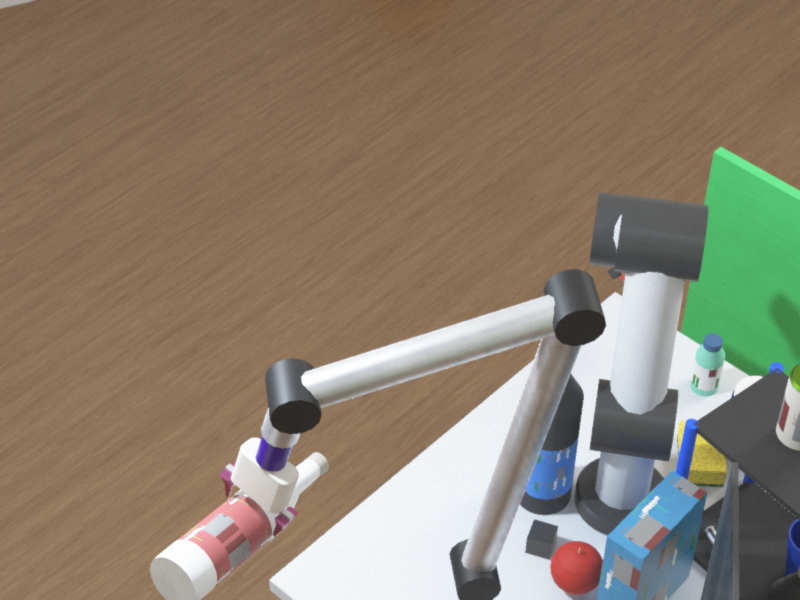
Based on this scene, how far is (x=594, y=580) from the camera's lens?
2.648 meters

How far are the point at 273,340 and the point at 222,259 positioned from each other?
277 mm

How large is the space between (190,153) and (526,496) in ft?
5.882

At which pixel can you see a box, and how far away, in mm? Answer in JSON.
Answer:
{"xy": [654, 543], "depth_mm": 2503}

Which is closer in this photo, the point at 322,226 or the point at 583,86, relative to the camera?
the point at 322,226

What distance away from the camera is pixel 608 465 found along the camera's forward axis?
270.5 cm

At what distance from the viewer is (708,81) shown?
4516 millimetres

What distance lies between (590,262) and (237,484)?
677 millimetres

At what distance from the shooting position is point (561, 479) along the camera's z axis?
8.975 feet

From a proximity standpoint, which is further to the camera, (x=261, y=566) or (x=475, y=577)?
(x=261, y=566)

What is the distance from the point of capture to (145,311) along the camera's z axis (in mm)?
3929

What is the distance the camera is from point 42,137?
432.8cm

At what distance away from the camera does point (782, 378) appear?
103.71 inches

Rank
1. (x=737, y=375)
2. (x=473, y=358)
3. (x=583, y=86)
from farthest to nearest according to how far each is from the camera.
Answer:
(x=583, y=86) → (x=737, y=375) → (x=473, y=358)

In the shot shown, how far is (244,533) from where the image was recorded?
2.300m

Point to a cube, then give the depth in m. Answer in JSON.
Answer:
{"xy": [541, 539], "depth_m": 2.711}

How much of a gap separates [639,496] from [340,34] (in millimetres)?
2185

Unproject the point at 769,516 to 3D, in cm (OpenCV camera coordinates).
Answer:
(57.0, 33.4, 278.3)

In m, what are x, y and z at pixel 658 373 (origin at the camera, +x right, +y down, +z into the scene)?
(0.371, 0.106, 2.592)
